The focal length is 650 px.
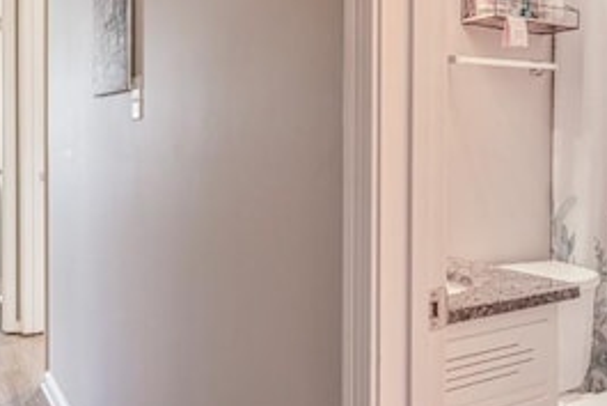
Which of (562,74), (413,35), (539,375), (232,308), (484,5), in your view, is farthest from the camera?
(562,74)

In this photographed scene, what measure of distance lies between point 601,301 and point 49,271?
91.4 inches

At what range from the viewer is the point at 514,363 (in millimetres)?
1458

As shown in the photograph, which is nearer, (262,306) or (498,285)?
(262,306)

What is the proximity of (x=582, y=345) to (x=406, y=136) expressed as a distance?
139 cm

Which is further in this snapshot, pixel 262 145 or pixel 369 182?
pixel 262 145

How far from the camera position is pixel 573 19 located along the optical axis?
7.05 ft

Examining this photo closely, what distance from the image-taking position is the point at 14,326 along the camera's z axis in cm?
385

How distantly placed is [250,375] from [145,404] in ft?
2.30

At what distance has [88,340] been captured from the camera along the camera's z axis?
234 cm

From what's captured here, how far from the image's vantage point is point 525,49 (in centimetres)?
211

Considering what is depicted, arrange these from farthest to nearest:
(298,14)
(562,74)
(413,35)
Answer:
(562,74), (298,14), (413,35)

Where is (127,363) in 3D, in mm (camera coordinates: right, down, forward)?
(-517, 461, 1911)

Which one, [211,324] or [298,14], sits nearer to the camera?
[298,14]

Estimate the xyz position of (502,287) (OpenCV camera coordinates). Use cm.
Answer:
(45, 19, 150)

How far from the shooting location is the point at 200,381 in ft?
4.70

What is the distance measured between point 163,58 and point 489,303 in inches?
37.1

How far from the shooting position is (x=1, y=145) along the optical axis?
3.82 meters

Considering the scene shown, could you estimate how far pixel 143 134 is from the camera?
171cm

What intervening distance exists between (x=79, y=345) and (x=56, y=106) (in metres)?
1.02

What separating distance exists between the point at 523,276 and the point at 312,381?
0.85 metres

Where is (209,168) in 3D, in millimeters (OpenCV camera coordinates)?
(-196, -74, 1328)

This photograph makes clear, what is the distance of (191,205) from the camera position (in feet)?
4.69
